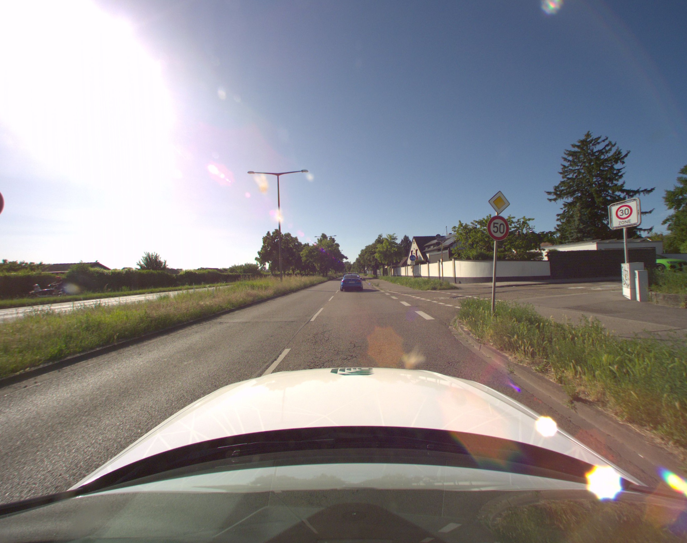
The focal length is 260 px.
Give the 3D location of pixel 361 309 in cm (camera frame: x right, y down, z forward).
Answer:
(53, 153, 1016)

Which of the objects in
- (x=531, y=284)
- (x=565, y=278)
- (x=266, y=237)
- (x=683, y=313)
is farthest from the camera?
(x=266, y=237)

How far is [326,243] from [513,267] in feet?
149

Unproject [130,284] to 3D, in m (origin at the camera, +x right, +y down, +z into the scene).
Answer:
(-27.16, 1.75, 31.98)

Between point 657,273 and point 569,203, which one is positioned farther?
point 569,203

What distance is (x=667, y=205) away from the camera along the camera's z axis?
4505 centimetres

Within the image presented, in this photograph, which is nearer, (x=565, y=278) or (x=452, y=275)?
(x=565, y=278)

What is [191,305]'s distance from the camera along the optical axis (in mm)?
8986

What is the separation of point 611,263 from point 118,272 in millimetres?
47708

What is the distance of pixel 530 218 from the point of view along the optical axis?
59.9 feet

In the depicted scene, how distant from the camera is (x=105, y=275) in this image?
29.1 m

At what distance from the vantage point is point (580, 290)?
11410 millimetres

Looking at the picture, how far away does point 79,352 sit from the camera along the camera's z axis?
4904mm

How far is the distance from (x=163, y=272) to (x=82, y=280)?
11.4 meters

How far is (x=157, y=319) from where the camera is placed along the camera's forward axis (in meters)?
7.27

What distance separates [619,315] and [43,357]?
12013mm

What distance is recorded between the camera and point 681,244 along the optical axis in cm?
2531

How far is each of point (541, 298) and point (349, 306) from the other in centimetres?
743

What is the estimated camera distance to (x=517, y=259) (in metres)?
18.5

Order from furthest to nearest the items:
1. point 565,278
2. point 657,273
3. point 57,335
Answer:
point 565,278 → point 657,273 → point 57,335

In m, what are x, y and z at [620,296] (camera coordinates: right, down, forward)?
(9.57, 0.90, 9.05)

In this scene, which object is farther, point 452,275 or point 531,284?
point 452,275

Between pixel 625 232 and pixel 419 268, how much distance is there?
109 feet
